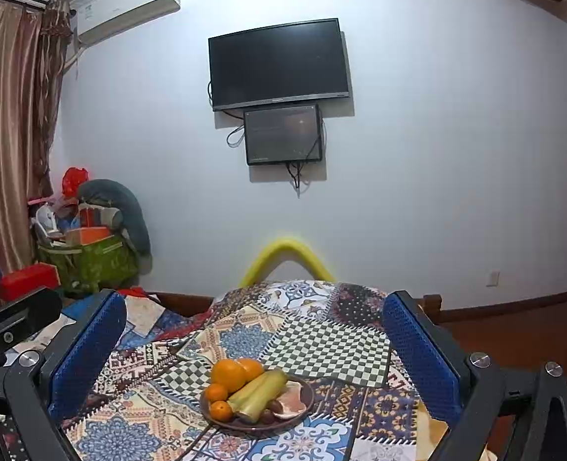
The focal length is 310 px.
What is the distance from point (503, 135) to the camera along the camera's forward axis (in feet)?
4.339

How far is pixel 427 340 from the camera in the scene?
87 millimetres

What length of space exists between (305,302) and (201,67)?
144.2cm

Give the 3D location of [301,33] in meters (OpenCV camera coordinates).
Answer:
(0.118, -1.003, 1.346)

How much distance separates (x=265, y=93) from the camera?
1458 mm

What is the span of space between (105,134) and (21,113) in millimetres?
674

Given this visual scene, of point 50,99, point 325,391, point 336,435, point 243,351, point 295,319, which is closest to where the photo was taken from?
point 336,435

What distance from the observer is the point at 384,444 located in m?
0.360

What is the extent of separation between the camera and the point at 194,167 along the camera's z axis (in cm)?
169.5

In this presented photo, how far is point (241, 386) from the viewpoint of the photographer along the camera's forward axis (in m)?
0.473

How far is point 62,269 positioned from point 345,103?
73.63 inches

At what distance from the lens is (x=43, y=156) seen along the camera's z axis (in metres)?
1.662

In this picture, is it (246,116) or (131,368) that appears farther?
(246,116)

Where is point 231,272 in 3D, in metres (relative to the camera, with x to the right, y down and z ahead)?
(-0.306, 0.249, 1.799)

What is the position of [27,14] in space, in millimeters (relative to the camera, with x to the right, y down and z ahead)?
(-1862, -1589, 1232)

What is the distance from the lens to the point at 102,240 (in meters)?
1.581

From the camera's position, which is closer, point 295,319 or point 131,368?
point 131,368

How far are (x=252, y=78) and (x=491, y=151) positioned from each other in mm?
1357

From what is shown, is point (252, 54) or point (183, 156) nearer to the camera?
point (252, 54)

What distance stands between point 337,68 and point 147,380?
58.67 inches

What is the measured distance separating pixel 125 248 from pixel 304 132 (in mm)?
1287

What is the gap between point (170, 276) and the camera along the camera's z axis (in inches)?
74.35

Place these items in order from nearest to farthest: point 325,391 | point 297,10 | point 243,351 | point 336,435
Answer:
point 336,435
point 325,391
point 243,351
point 297,10
